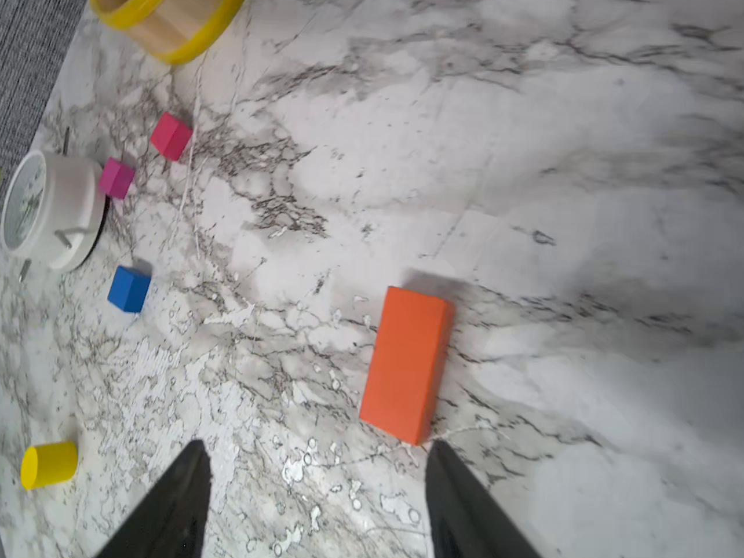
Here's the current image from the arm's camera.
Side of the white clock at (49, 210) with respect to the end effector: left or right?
Left.
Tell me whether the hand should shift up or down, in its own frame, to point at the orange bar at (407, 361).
Down.
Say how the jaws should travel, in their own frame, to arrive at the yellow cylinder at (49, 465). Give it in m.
0.214 meters left, 0.203 meters down and 0.144 meters forward.
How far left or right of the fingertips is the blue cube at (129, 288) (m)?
0.148 meters left.
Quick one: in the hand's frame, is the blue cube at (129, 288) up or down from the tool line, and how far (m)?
0.084 meters down.
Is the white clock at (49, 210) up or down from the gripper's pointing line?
Down.
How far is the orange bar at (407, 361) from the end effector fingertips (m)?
0.089 meters.
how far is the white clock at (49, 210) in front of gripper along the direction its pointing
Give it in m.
0.270 meters.
